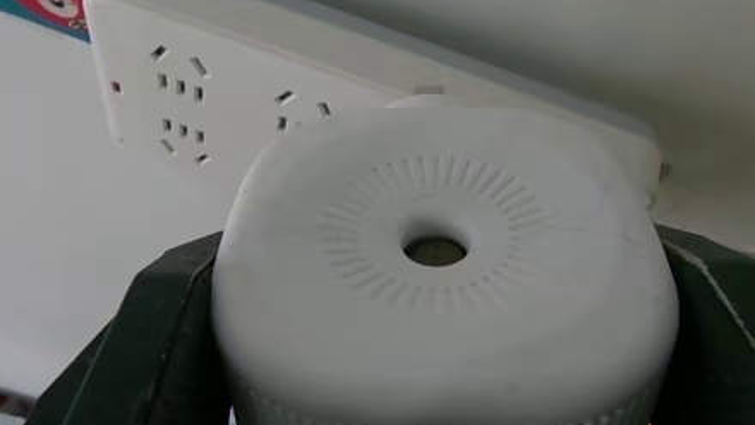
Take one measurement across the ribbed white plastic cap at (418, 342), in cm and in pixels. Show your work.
Real size ≈ 5.0 cm
Edges: (220, 342), (673, 342)
Size in the image = 673 − 220 = 453 px
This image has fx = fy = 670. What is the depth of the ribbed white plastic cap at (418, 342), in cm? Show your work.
Distance from the camera = focal length × real size ÷ size in the image = 670 × 5.0 ÷ 453 = 7.4 cm
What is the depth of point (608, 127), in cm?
19.2
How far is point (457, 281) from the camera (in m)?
0.078
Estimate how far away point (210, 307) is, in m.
0.080
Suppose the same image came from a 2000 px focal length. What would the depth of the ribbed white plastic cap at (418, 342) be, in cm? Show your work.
Distance from the camera = focal length × real size ÷ size in the image = 2000 × 5.0 ÷ 453 = 22.1 cm
